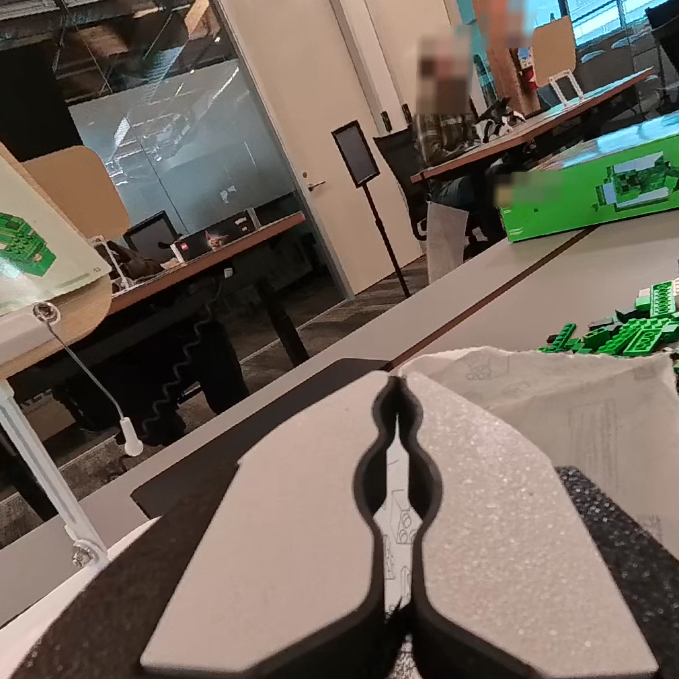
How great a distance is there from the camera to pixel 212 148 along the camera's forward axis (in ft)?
13.542

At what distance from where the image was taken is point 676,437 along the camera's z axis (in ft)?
0.476

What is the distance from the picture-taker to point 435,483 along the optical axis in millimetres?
89

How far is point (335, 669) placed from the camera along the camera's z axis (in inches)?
2.55

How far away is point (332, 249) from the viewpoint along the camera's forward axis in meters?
4.475

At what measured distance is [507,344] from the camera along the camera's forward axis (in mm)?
446

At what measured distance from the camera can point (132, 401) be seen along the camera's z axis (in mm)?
1703

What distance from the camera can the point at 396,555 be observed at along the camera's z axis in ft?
0.753
